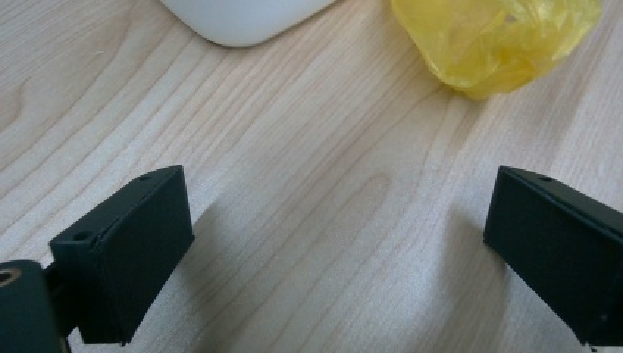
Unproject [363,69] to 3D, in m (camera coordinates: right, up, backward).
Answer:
(0.020, 0.042, -0.124)

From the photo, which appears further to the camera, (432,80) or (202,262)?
(432,80)

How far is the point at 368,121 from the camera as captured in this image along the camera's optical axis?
0.375 feet

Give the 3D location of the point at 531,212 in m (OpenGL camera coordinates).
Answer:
(0.051, -0.008, -0.074)

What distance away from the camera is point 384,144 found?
11.0 centimetres

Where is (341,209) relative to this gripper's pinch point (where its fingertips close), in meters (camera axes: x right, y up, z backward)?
(0.000, -0.003, 0.013)

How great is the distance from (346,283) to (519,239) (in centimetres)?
4.6

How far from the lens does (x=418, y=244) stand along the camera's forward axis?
96mm

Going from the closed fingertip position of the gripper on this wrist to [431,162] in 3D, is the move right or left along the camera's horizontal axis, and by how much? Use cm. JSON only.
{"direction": "right", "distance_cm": 3.1}

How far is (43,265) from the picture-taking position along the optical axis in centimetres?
9.3

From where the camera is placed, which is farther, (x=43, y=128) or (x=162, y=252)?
(x=43, y=128)

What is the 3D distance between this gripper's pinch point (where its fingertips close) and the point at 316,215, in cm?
1.6

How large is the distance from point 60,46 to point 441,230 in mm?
162

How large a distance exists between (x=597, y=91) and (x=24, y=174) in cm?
20.7

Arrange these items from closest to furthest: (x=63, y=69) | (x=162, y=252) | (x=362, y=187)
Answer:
1. (x=162, y=252)
2. (x=362, y=187)
3. (x=63, y=69)

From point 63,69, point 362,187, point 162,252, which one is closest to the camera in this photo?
point 162,252

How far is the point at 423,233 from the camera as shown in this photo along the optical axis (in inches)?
3.84

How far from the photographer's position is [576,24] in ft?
0.30

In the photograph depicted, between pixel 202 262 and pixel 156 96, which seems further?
pixel 156 96

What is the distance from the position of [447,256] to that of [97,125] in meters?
0.13

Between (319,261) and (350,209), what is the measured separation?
0.02 metres

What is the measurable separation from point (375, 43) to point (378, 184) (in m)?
0.06

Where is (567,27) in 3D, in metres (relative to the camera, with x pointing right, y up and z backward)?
(0.074, 0.043, -0.091)

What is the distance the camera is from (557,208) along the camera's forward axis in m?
0.07

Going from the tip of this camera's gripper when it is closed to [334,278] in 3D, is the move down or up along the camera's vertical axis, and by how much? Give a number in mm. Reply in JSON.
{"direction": "down", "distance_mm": 22}

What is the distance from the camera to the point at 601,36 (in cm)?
13.2

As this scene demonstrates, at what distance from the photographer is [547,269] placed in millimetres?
71
